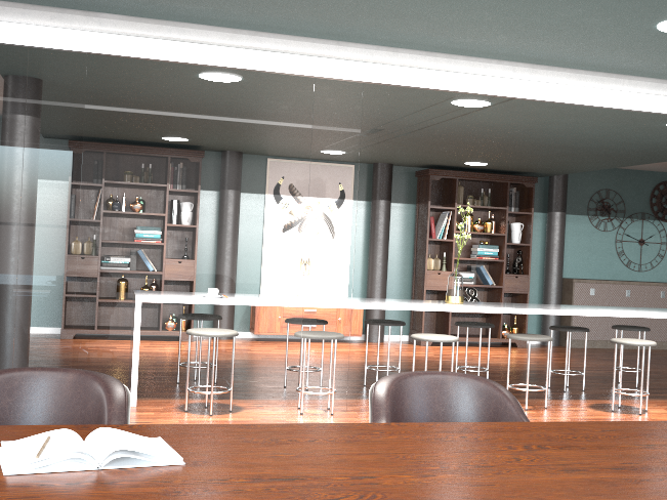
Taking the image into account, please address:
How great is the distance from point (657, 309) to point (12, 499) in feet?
21.5

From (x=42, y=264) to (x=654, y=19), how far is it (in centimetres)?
276

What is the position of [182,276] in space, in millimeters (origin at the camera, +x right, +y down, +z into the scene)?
(-685, 119, 4189)

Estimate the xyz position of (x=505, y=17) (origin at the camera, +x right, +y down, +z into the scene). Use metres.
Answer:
(0.69, -0.93, 3.61)

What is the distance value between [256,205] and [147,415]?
108 centimetres

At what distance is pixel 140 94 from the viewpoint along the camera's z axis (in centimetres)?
413

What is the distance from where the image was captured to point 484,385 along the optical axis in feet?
7.86

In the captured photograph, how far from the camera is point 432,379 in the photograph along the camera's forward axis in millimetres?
2418

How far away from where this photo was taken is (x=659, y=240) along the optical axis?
11.4 metres

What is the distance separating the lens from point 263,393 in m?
4.29

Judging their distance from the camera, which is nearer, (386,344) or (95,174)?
(95,174)

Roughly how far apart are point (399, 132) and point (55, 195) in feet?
12.8

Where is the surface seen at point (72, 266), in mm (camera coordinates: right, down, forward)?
(-1150, 75, 4074)

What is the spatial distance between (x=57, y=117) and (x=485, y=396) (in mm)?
2505

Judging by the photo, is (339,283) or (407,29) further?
(339,283)

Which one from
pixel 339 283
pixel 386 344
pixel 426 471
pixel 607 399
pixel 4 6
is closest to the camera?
pixel 426 471

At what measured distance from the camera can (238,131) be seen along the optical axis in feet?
13.9

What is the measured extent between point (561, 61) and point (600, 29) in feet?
2.22

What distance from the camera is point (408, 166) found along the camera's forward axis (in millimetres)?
10522

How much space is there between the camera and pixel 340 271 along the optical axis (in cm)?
437

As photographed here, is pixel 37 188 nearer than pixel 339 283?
Yes

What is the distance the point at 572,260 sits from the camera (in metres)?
11.1

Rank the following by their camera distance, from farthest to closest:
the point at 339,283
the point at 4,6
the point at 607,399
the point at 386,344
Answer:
the point at 386,344, the point at 607,399, the point at 339,283, the point at 4,6
